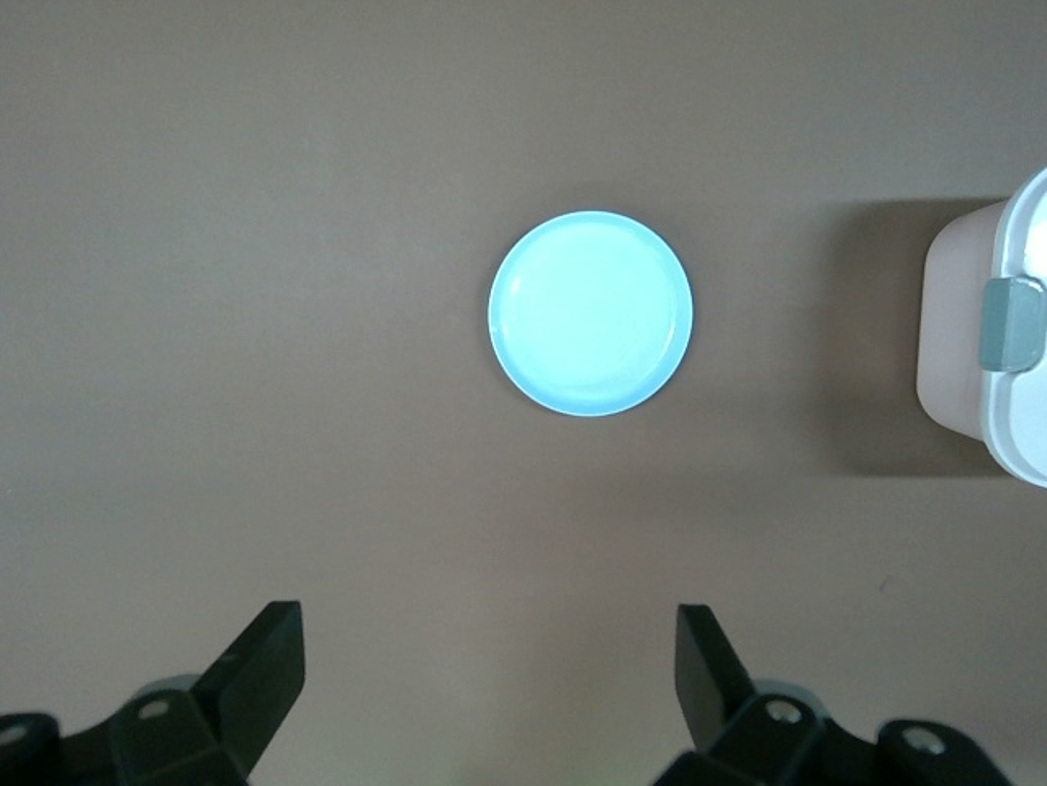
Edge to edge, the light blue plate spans 7.3 in.
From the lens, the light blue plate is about 23.3 in away.
